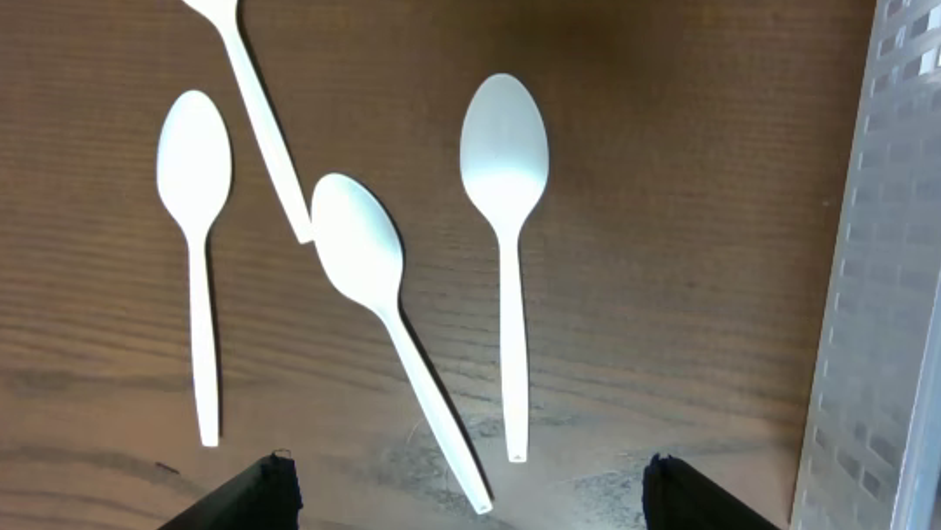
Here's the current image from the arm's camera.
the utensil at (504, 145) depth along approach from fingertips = 17.2 centimetres
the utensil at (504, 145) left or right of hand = right
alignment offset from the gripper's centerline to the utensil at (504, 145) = right 1.7 centimetres; up 2.0 centimetres
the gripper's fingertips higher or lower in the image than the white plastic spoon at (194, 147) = lower
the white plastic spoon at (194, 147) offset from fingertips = left 12.5 centimetres; up 1.6 centimetres; forward 19.1 centimetres
